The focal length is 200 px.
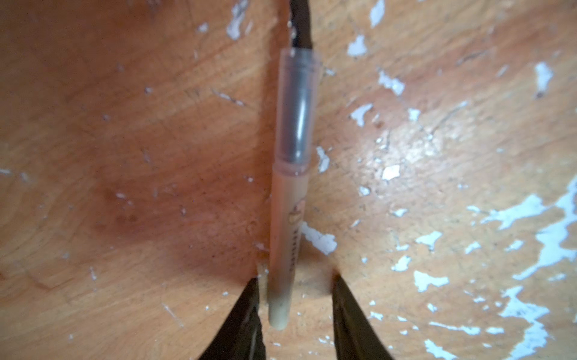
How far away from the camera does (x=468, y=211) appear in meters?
0.077

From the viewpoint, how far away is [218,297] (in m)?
0.103

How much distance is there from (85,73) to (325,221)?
9.0cm

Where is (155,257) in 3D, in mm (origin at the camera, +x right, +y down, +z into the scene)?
(-63, 36, 92)

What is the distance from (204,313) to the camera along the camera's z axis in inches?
4.31

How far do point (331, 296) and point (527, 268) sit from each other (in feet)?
0.284

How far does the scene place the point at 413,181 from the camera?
0.237ft

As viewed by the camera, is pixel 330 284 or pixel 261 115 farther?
pixel 330 284

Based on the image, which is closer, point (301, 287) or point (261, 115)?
point (261, 115)

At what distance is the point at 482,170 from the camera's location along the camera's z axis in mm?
70

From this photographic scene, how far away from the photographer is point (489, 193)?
0.241 ft

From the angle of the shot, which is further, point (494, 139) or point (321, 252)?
point (321, 252)

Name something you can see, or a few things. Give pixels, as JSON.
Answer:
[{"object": "tan pen", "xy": [285, 218]}]

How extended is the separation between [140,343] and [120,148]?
0.404ft

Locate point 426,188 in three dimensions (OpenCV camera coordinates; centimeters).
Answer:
(4.8, 0.5, 7.3)

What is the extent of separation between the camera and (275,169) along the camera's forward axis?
68 mm

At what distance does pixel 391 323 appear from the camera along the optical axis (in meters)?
0.109

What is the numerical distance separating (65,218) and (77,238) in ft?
0.034
